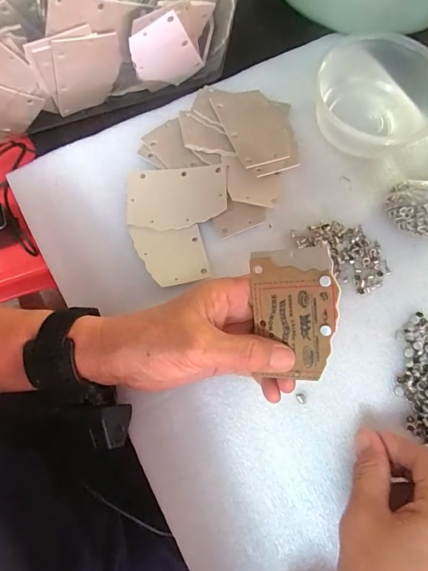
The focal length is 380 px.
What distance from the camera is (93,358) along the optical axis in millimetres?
242

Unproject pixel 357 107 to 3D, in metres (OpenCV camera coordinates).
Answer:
(0.138, -0.170, 0.363)

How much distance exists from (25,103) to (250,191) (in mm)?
208

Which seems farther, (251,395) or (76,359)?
(251,395)

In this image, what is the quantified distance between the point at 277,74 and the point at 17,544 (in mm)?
458

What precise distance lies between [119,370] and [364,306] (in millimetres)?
197

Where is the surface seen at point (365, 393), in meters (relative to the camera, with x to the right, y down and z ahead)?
(0.116, 0.083, 0.283)

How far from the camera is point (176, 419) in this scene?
0.918 ft

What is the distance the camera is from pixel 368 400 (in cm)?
28.1

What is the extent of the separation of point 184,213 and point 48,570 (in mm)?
270

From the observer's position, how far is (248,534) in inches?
10.05

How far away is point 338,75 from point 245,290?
24.5 cm

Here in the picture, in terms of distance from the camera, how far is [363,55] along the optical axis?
34.2 centimetres

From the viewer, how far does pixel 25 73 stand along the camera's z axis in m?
0.307

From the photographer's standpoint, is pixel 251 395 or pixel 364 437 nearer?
pixel 364 437

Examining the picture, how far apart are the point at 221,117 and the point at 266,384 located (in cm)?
23.6

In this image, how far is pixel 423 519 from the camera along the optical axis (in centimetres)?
18.9

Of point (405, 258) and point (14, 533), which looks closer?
point (14, 533)

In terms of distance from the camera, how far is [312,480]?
0.868 ft

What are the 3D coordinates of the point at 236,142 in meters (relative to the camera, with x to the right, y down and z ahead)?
(0.020, -0.123, 0.330)

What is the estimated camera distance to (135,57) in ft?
1.070

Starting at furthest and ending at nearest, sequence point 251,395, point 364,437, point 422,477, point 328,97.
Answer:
point 328,97
point 251,395
point 364,437
point 422,477

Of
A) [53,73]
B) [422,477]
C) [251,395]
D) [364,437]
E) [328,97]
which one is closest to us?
[422,477]
